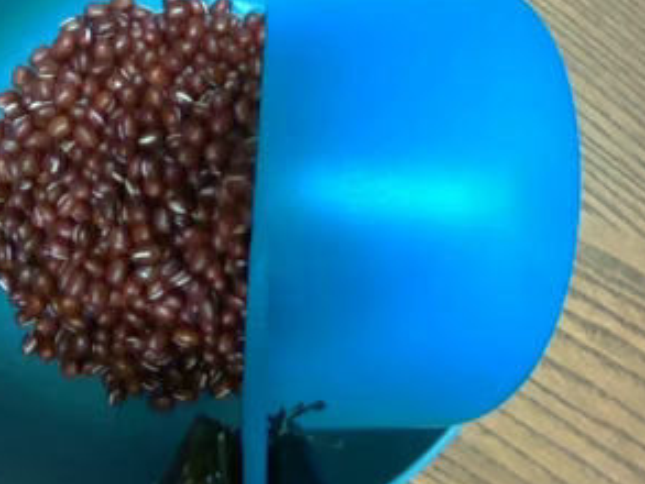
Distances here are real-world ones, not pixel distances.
Q1. Could you work out the distance between the spot at pixel (51, 104) and the spot at pixel (432, 223)? Write numbers in words.
A1. Fourteen centimetres

Q2. The spot at pixel (256, 58) and the spot at pixel (575, 403): which one is nearer to the camera?
A2. The spot at pixel (256, 58)

Q3. Given the spot at pixel (51, 104) and the spot at pixel (432, 223), return the one closer to the camera.
A3. The spot at pixel (432, 223)

Q4. How far is the spot at pixel (641, 469) from me, looking through this camera? Write numbers in words.
A4. Twenty-eight centimetres

Q5. Find the distance between the spot at pixel (230, 201) and the camera. Write numbers in words.
A5. Twenty centimetres

Q6. Straight-line distance, the spot at pixel (641, 273) to the spot at pixel (641, 469)? Write numbers in words.
A6. Seven centimetres

Q7. What depth does the camera see the spot at pixel (641, 273) at? Write numbers in words.
A7. Twenty-eight centimetres

